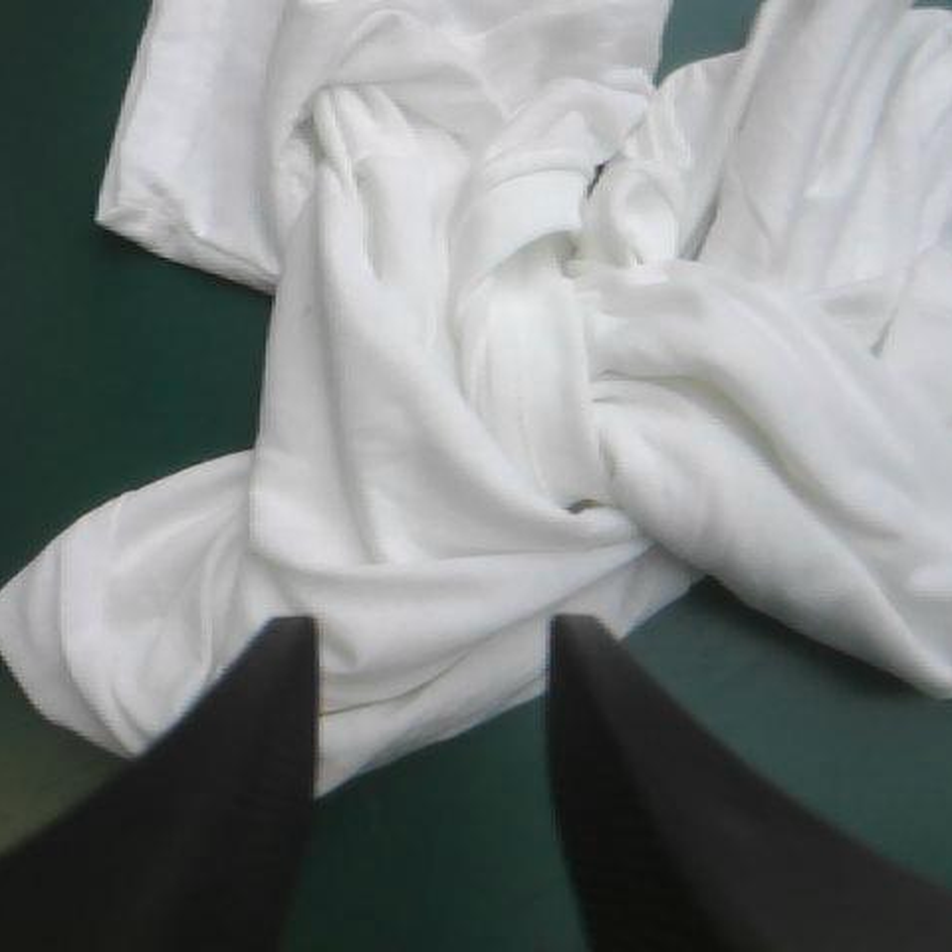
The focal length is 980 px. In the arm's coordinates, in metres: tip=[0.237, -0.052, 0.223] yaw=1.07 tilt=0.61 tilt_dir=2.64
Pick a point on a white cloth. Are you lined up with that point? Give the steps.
White cloth: pixel (560, 391)
Where the gripper would land if lowered vertically: (439, 681)
Error right in the picture ≈ 0.031 m
Error up in the picture ≈ 0.067 m
Picture right, in the arm's axes = (cos(yaw), sin(yaw)) = (cos(1.07), sin(1.07)) = (0.480, 0.877)
Picture up, in the arm's axes = (-sin(yaw), cos(yaw)) = (-0.877, 0.480)
Move = error right × picture right + error up × picture up = 0.031 × (0.480, 0.877) + 0.067 × (-0.877, 0.480) = (-0.044, 0.059) m
New position = tip + move = (0.237, -0.052) + (-0.044, 0.059) = (0.193, 0.007) m
Length of the move = √((-0.044)² + 0.059²) = 0.074 m
Lined up (within 0.02 m)? 0.074 ≥ 0.02, so no
